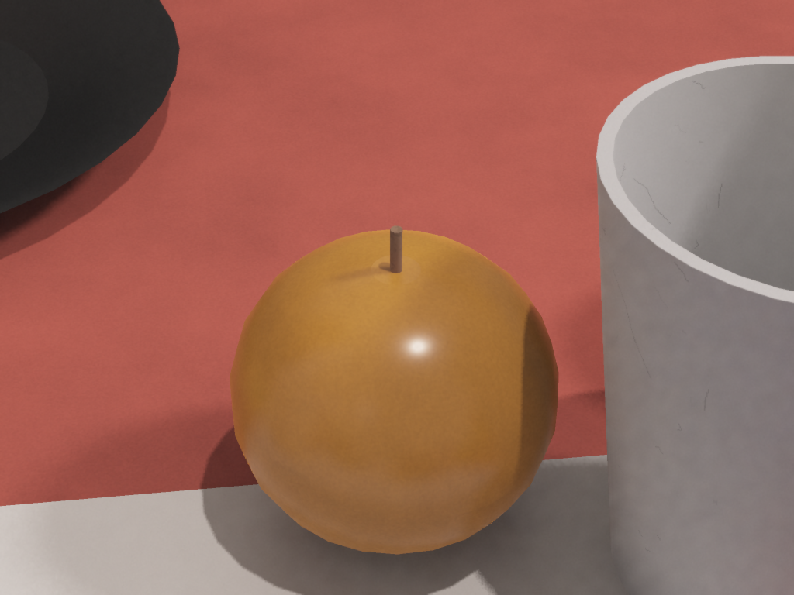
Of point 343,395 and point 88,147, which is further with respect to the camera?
point 88,147

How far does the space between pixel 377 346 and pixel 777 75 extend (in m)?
0.098

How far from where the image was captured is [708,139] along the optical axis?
0.306m

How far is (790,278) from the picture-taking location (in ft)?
1.068

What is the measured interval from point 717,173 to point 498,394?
0.218 ft

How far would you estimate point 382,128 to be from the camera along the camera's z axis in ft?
1.565

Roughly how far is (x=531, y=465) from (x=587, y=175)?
0.541 feet

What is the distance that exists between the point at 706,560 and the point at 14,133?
26.9cm

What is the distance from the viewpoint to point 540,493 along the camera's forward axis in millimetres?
348

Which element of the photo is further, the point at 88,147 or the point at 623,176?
the point at 88,147

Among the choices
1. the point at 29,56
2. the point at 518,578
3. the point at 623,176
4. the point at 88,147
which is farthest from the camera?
the point at 29,56

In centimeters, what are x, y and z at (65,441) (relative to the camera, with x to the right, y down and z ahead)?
(-8.0, 3.5, 36.2)

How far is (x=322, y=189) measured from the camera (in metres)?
0.449

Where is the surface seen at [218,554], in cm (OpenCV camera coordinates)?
(-4.0, 5.7, 33.2)

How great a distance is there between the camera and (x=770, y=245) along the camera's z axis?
1.058 ft

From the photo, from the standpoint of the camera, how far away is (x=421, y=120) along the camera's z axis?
0.481m

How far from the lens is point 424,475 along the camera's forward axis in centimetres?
29.5

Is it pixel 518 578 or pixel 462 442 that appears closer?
pixel 462 442

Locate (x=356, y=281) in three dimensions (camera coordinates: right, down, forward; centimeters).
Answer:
(-0.8, -0.3, 30.4)

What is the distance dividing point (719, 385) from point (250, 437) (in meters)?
0.100

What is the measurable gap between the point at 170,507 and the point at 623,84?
0.773ft

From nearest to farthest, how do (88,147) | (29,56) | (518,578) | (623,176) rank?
1. (623,176)
2. (518,578)
3. (88,147)
4. (29,56)

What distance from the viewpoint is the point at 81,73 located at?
0.485 meters
